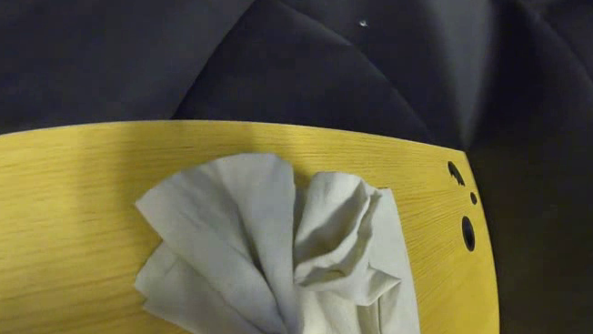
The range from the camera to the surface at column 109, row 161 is thirteen centimetres.
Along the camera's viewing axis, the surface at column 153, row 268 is eleven centimetres out.
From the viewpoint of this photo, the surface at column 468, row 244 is thirty-seven centimetres away.
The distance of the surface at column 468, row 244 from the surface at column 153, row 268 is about forty-three centimetres.
